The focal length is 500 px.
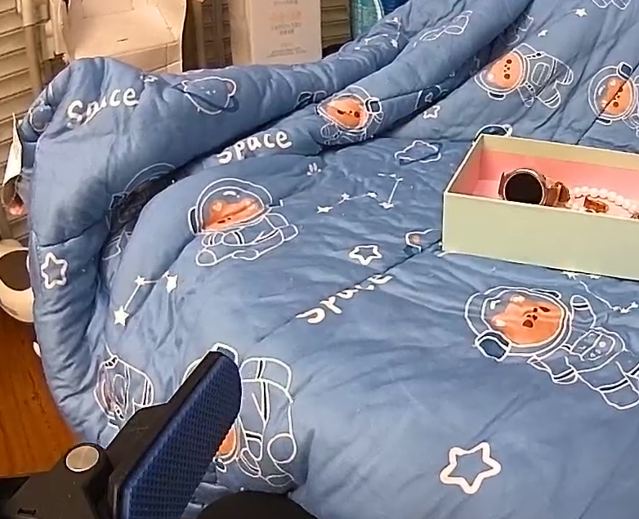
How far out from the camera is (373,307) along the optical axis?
0.308m

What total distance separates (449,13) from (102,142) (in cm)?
48.3

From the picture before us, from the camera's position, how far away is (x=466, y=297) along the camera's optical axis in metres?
0.312

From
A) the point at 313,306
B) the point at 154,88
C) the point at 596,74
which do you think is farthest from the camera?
the point at 596,74

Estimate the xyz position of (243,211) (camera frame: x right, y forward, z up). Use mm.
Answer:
(-64, 412, 38)

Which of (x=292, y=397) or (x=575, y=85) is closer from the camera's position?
(x=292, y=397)

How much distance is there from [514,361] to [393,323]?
7.5cm

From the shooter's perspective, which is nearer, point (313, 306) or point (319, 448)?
point (319, 448)

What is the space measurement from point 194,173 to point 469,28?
367 mm

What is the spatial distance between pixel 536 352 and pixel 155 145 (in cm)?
33.8

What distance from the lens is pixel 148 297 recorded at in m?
0.360

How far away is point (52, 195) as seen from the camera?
37.5 centimetres

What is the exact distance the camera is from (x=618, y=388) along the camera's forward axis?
0.741 ft

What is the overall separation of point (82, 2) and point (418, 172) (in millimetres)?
1213

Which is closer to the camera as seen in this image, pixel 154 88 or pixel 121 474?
pixel 121 474

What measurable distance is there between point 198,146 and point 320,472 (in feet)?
1.027

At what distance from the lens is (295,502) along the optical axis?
0.846 feet

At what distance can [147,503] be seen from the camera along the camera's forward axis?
0.255 ft

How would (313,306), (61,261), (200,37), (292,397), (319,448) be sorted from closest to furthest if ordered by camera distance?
(319,448)
(292,397)
(313,306)
(61,261)
(200,37)

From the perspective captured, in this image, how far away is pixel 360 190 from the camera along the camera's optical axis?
17.71 inches

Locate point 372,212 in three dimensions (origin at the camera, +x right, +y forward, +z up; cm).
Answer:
(4.3, 41.3, 3.8)

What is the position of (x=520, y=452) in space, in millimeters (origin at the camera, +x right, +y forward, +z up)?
(87, 205, -91)

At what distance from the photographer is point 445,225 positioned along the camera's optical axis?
358 mm
